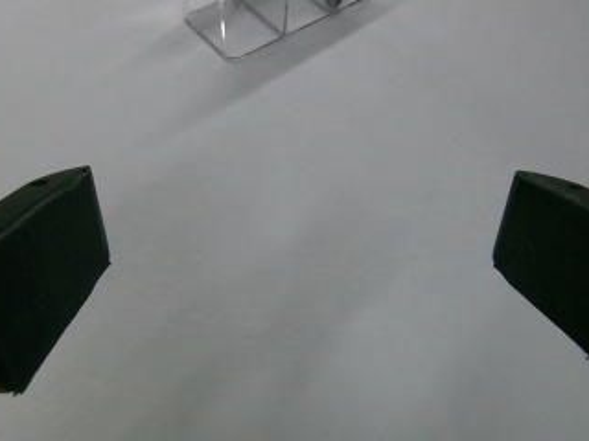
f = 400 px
Seen from the camera, the organiser at (256,22) lies at a depth of 26.6 cm.
The 3D distance between the spot at (299,408) and the organiser at (256,22) comes to 23.5 cm.
The camera sees the spot at (457,348) at a depth of 17.0 cm.
The estimated depth of the spot at (59,153) from the camera is 20.4 cm.
Looking at the spot at (299,408) and the spot at (422,245), the one further back is the spot at (422,245).
Of the spot at (433,179) and the spot at (413,67), the one sitting further away is the spot at (413,67).
Relative to the camera, the spot at (475,212) sits at a depth of 20.5 cm.
